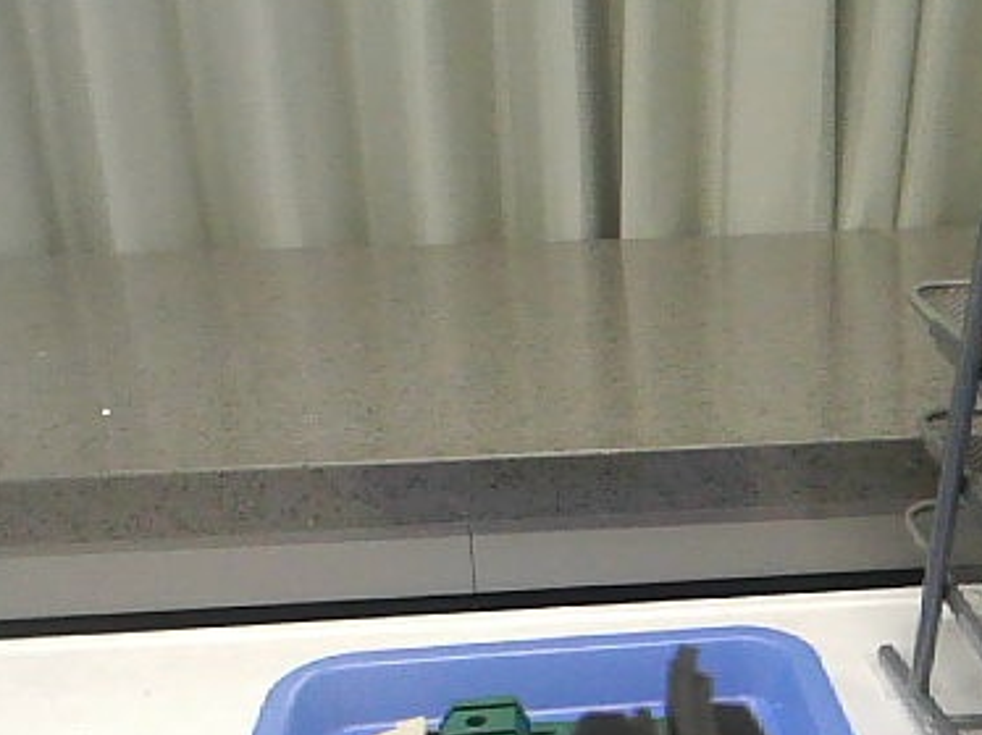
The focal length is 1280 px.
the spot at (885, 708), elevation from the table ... 0 cm.
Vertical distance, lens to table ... 35 cm.
